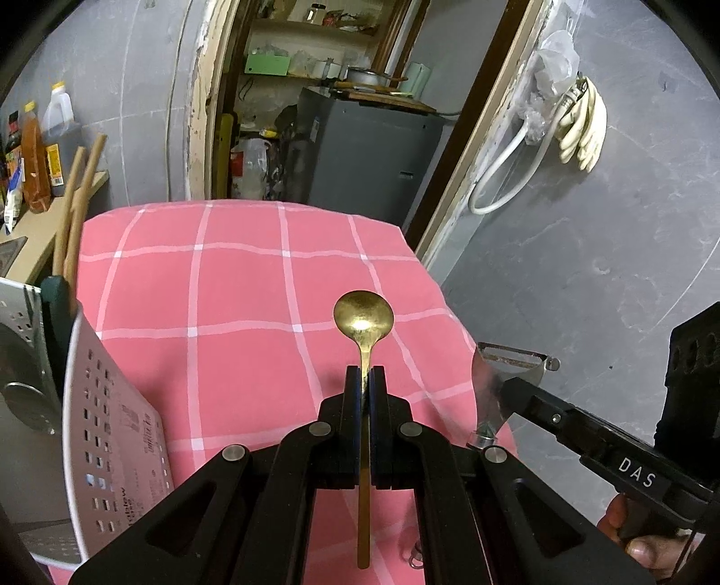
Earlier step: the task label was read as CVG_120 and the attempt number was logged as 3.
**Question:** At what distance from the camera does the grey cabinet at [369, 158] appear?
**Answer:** 92.0 cm.

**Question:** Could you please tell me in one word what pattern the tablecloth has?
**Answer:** Checked

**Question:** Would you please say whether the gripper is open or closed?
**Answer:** The gripper is closed around the handle of a spoon.

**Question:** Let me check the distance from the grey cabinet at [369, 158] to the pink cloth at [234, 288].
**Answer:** 86.1 cm.

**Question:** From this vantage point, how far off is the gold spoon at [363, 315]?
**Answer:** 12.6 cm.

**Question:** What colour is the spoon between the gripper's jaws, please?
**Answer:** Shiny gold

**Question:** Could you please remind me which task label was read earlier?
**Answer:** CVG_120

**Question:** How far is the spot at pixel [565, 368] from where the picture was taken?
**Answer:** 54.3 cm.

